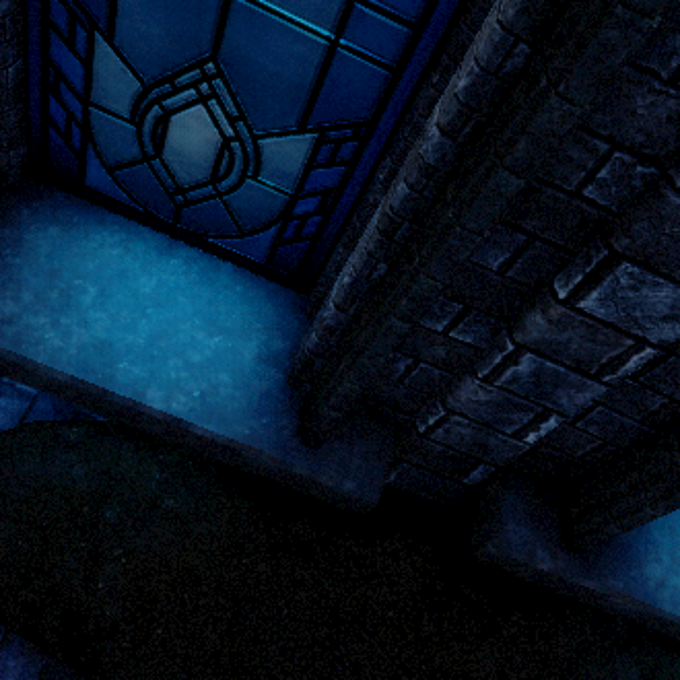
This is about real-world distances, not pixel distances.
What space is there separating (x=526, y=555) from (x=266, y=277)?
5.44 ft

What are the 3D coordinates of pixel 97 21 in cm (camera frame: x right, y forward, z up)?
(-82, 223, 107)

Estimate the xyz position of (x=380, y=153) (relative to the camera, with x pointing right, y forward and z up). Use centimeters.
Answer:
(14, 238, 66)

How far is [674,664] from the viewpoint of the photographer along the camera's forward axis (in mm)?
3278

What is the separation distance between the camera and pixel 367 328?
217 cm

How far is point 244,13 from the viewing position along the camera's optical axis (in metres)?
2.11

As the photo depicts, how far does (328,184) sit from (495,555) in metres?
1.71

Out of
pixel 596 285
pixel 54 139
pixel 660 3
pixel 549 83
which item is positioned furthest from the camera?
pixel 54 139

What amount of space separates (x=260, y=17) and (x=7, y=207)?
138 centimetres

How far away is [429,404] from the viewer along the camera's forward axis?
277 centimetres

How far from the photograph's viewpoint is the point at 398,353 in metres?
2.56

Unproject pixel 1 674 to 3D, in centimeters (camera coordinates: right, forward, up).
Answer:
(-128, 239, -126)

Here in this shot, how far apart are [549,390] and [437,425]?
0.51m

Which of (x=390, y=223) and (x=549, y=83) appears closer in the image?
(x=549, y=83)

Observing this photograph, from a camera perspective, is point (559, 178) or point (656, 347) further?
point (656, 347)

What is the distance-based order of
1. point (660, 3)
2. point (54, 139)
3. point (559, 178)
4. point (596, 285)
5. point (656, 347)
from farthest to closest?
point (54, 139) → point (656, 347) → point (596, 285) → point (559, 178) → point (660, 3)

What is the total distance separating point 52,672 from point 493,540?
185cm

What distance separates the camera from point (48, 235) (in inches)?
108

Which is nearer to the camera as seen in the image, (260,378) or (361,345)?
(361,345)

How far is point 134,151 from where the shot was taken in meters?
2.61

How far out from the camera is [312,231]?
2728 mm

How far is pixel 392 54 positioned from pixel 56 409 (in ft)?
7.02

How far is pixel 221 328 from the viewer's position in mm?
2813
